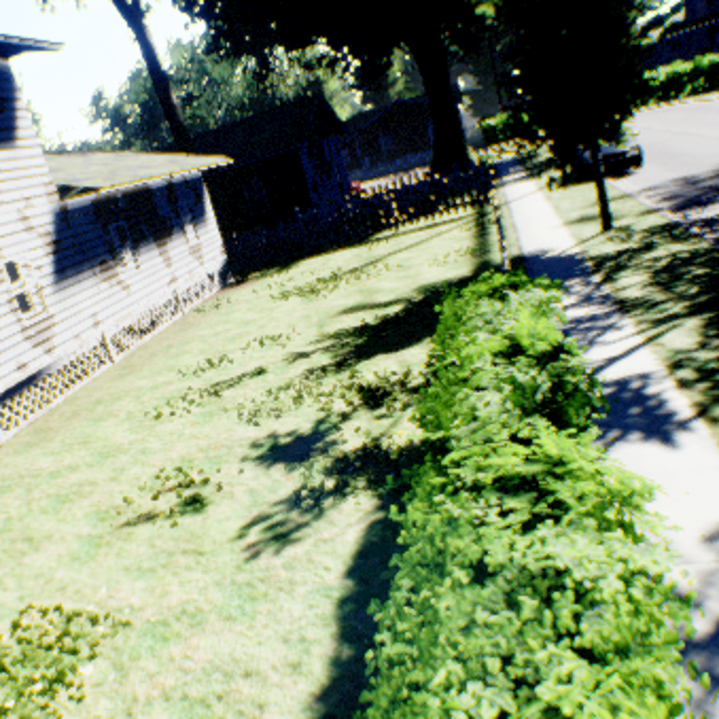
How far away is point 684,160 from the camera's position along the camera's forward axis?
25456 millimetres

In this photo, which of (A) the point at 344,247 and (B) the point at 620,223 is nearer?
(B) the point at 620,223

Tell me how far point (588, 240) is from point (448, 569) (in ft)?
48.3

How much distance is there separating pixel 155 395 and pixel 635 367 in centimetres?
893

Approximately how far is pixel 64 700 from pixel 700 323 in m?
9.13

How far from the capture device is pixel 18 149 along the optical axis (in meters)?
15.2

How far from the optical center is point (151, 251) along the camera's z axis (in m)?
20.8

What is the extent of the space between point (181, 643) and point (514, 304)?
4.43 m

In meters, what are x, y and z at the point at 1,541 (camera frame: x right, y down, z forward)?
(-4.97, 2.54, 8.64)

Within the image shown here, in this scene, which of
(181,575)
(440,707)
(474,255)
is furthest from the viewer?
(474,255)

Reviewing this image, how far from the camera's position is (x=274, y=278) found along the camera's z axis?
24789 mm

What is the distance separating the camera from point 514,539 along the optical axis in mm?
3444

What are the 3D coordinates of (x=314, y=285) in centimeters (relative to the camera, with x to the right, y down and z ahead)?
(-148, -225, 2090)

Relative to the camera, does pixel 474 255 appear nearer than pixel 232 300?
Yes

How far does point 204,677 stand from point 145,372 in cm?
1162

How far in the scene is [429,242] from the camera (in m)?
23.2

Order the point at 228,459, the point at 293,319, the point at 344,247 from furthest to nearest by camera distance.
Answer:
the point at 344,247 > the point at 293,319 > the point at 228,459

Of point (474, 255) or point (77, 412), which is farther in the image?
point (474, 255)

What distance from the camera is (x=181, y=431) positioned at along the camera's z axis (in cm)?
1126

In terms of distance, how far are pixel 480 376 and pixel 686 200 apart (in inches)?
617

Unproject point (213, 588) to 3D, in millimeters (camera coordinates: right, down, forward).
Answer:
(-1479, 2293, 6587)

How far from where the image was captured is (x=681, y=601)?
8.78 feet

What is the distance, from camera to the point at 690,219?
55.2 feet
